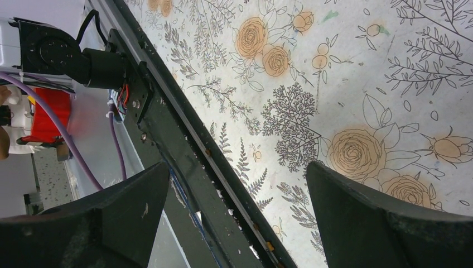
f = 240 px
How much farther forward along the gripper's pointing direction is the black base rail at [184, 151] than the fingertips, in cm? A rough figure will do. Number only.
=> 11
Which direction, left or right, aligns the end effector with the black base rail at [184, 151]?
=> left
